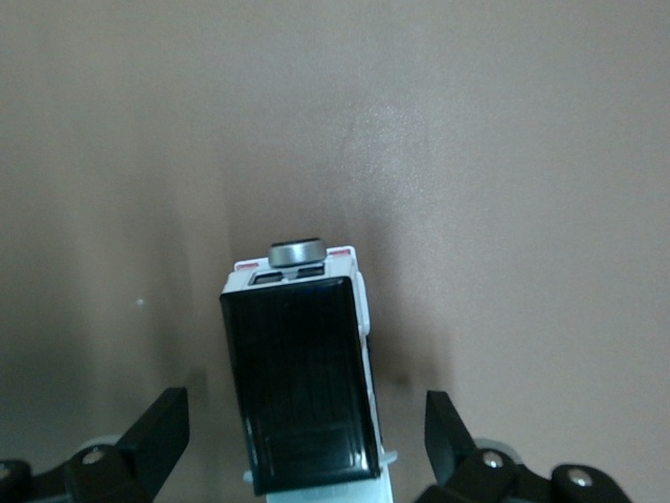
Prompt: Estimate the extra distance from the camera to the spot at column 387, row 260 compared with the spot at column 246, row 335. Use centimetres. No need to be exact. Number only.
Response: 5

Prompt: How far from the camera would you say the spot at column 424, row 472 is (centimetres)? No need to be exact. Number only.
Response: 19

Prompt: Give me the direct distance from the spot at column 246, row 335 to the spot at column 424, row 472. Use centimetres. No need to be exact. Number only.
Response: 12

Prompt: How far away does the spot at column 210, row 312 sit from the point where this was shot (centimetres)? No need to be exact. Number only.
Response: 18

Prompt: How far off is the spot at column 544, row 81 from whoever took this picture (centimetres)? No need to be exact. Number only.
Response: 17

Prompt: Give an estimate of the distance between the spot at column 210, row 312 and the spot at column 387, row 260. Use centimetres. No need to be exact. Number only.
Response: 8

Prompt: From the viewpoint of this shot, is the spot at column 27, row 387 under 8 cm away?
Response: no

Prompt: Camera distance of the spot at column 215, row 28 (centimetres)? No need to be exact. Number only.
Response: 17

